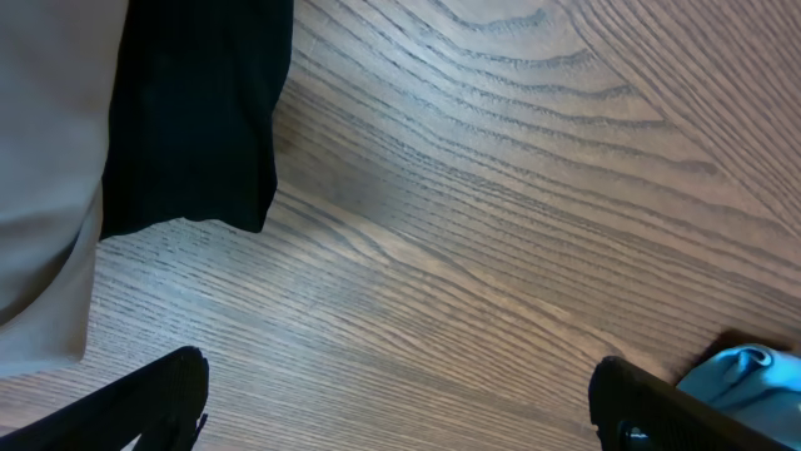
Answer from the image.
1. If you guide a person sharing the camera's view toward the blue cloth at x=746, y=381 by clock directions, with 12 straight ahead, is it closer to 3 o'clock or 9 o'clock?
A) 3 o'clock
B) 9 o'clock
A)
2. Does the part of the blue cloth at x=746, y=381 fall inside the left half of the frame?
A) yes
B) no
B)
